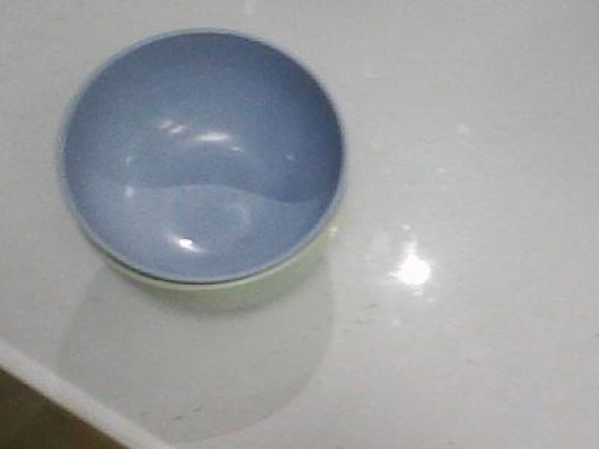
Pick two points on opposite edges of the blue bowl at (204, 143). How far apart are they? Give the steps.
Real size ≈ 13.3 cm
Opposite edges: (62, 170), (342, 145)
Size in pixels = sqrt((342 - 62)^2 + (170 - 145)^2) = 281 px
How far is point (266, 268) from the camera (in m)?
0.348
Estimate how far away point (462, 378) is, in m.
0.381
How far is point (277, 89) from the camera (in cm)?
39.8
